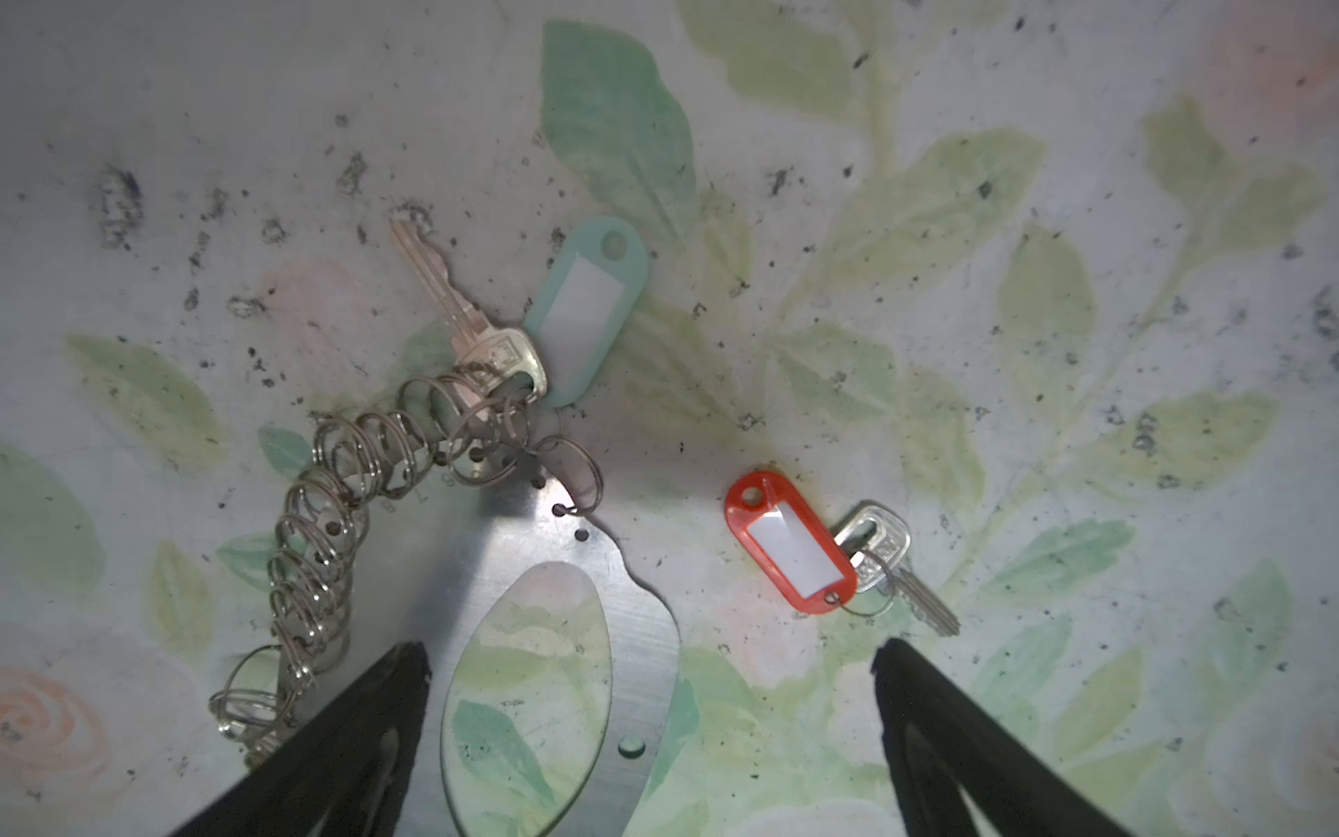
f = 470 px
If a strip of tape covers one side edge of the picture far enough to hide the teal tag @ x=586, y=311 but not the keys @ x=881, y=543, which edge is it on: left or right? left
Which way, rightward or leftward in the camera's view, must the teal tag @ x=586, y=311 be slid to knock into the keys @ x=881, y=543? rightward
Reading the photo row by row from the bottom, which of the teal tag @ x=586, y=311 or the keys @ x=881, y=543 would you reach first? the keys
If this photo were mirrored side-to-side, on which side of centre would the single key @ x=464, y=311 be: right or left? right
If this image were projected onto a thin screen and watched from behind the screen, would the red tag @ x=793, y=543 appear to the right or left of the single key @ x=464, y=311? left
